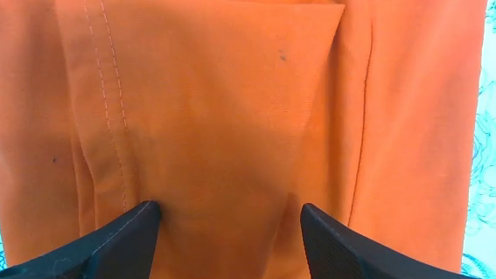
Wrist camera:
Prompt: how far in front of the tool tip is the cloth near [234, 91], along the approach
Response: 31 mm

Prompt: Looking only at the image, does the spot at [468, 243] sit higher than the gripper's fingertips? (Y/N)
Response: N

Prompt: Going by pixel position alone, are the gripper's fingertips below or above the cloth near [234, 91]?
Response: below

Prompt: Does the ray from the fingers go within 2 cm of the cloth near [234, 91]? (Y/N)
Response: N

